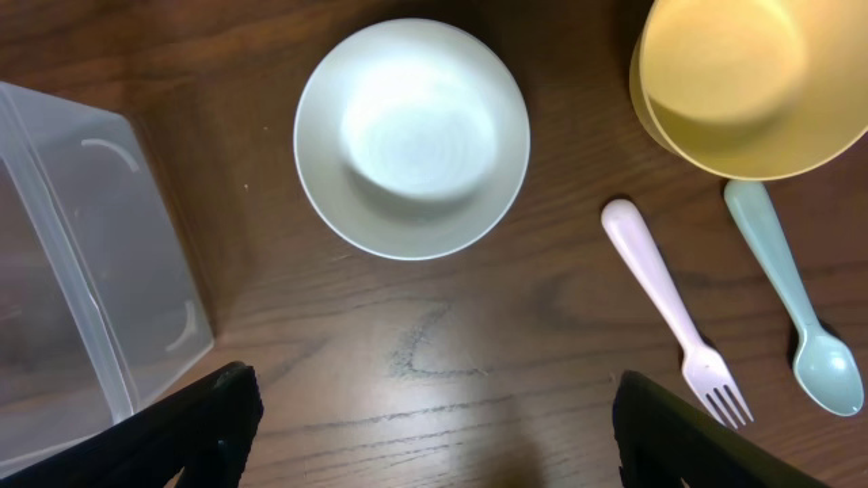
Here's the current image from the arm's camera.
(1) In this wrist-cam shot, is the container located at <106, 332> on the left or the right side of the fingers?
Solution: Pretty sure it's left.
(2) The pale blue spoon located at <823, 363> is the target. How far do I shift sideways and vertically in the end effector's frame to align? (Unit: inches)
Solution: The in-plane displacement from the gripper axis to the pale blue spoon located at <823, 363> amounts to 9.5 in right and 4.3 in down.
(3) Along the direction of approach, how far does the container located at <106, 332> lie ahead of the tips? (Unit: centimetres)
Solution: 8.3 cm more.
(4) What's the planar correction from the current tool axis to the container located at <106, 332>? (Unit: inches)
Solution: The in-plane displacement from the gripper axis to the container located at <106, 332> amounts to 5.6 in left and 1.7 in down.
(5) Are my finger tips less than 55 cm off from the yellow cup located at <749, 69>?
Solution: yes
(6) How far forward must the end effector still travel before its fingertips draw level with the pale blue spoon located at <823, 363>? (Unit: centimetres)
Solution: About 14.3 cm, forward only.
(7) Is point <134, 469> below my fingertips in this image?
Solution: Yes.
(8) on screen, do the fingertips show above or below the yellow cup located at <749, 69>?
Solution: The fingertips appear below the yellow cup located at <749, 69> in the picture.
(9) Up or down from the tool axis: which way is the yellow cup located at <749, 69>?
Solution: To aim directly at the yellow cup located at <749, 69>, the end effector must shift, in its own frame, up.
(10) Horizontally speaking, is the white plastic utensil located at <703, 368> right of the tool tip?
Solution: yes
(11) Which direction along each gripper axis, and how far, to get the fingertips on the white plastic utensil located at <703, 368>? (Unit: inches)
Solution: Go 6.7 in right, 4.5 in down and 5.7 in forward.
